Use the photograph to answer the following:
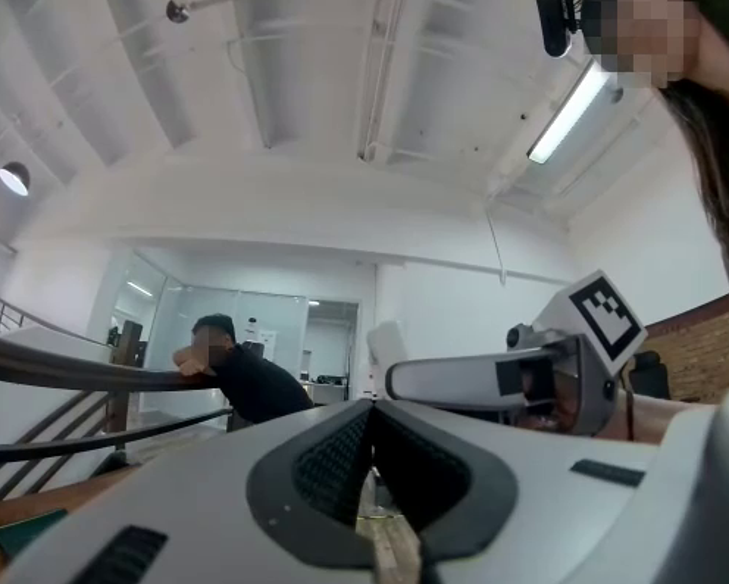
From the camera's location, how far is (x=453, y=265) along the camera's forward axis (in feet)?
7.217

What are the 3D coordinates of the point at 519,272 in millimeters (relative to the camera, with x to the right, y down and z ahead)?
(1828, -230, 2296)

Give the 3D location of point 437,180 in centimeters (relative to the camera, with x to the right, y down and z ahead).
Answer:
(91.0, -140.8, 253.9)

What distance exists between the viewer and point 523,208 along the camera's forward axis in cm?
265.0

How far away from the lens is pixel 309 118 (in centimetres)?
214.4

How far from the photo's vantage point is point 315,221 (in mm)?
2092

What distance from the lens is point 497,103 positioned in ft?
5.355

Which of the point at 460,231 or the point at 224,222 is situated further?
the point at 460,231

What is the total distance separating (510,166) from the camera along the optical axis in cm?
211.9

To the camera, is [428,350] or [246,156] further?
[246,156]

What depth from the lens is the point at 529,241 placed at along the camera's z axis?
8.187 feet

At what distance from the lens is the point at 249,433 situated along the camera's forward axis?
6.9cm

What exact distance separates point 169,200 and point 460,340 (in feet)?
11.659

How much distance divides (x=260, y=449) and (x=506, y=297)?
109.96 inches

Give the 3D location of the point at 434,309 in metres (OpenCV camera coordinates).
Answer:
(0.695, 0.176, 2.142)

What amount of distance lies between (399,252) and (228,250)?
1.770m

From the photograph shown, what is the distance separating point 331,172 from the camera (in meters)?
2.360

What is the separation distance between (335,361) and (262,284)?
2015 mm

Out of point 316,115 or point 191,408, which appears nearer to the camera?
point 316,115

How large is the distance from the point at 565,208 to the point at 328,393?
535.4 centimetres

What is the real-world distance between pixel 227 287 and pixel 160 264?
1183mm

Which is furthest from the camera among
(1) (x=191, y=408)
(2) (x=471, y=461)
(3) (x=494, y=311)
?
(1) (x=191, y=408)

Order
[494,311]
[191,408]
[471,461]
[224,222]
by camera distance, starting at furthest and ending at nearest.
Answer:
[191,408] → [494,311] → [224,222] → [471,461]
